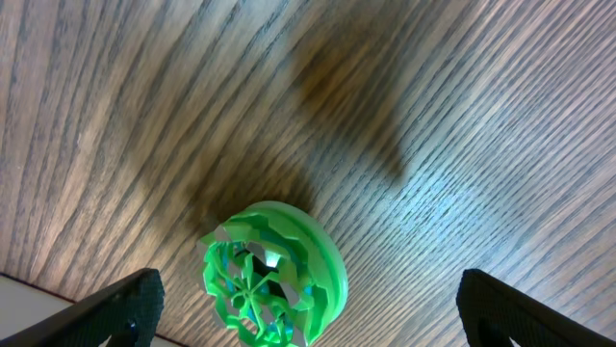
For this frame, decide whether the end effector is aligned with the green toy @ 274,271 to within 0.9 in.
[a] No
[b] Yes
[b] Yes
